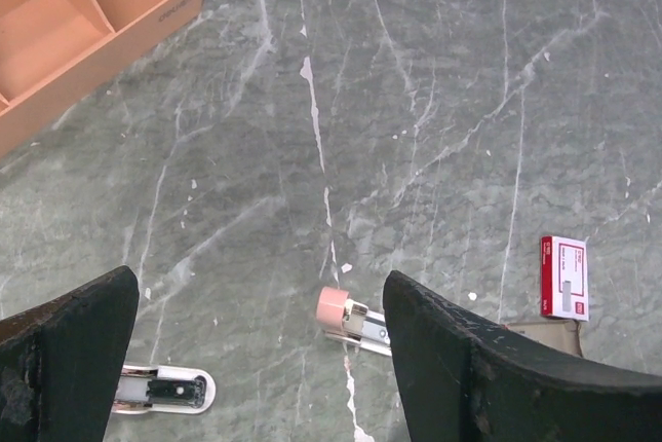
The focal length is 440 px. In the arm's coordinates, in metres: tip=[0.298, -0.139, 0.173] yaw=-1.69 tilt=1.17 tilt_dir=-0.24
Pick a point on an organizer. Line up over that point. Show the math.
Organizer: at (4, 63)
Where the gripper would land: (202, 311)
Offset right in the image ≈ -0.135 m
Offset up in the image ≈ 0.147 m
Image right, in the arm's axes = (cos(yaw), sin(yaw)) = (cos(-1.69), sin(-1.69)) = (-0.119, -0.993)
Image up, in the arm's axes = (-sin(yaw), cos(yaw)) = (0.993, -0.119)
Move = offset right * image right + offset up * image up = -0.135 * (-0.119, -0.993) + 0.147 * (0.993, -0.119) = (0.162, 0.117) m
Goal = tip + move = (0.298, -0.139) + (0.162, 0.117) = (0.460, -0.022) m
Length of the move = sqrt(0.162^2 + 0.117^2) = 0.200 m
Lined up to begin with (within 0.02 m)? 0.200 >= 0.02, so no
